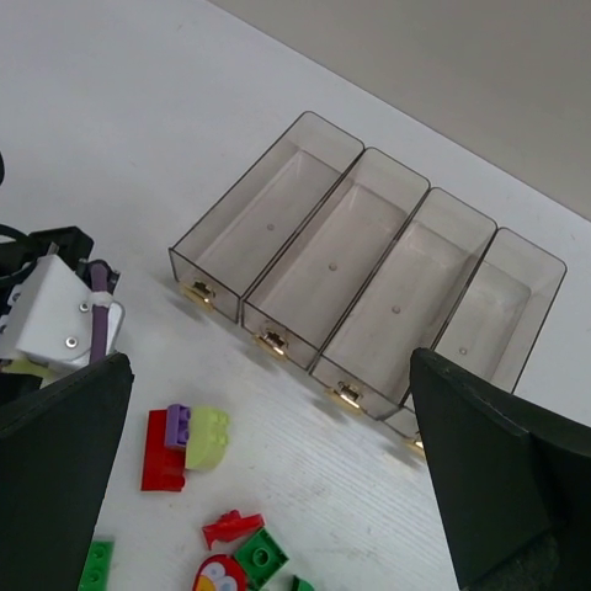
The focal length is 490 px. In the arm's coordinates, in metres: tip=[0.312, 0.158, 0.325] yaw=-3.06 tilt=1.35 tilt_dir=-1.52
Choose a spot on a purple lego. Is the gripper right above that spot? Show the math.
Purple lego: pixel (176, 436)
Where the gripper would land: (237, 483)
Gap right in the image ≈ -0.049 m
Gap up in the image ≈ 0.027 m
Image right, in the arm's axes = (cos(yaw), sin(yaw)) = (cos(-3.06), sin(-3.06)) = (-0.997, -0.082)
Image up, in the arm's axes = (-sin(yaw), cos(yaw)) = (0.082, -0.997)
Move = gap right × image right + gap up × image up = -0.049 × (-0.997, -0.082) + 0.027 × (0.082, -0.997) = (0.051, -0.023) m
Goal = tip + move = (0.312, 0.158) + (0.051, -0.023) = (0.363, 0.135) m
Distance to move = √(0.051² + (-0.023)²) = 0.056 m
Lined up (within 0.02 m)? 0.056 ≥ 0.02, so no
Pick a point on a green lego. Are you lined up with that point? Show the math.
Green lego: pixel (261, 557)
Where the gripper would land: (237, 483)
Gap right in the image ≈ 0.020 m
Gap up in the image ≈ -0.057 m
Image right, in the arm's axes = (cos(yaw), sin(yaw)) = (cos(-3.06), sin(-3.06)) = (-0.997, -0.082)
Image up, in the arm's axes = (-sin(yaw), cos(yaw)) = (0.082, -0.997)
Move = gap right × image right + gap up × image up = 0.020 × (-0.997, -0.082) + (-0.057) × (0.082, -0.997) = (-0.025, 0.055) m
Goal = tip + move = (0.312, 0.158) + (-0.025, 0.055) = (0.287, 0.213) m
Distance to move = √((-0.025)² + 0.055²) = 0.060 m
Lined up (within 0.02 m)? 0.060 ≥ 0.02, so no
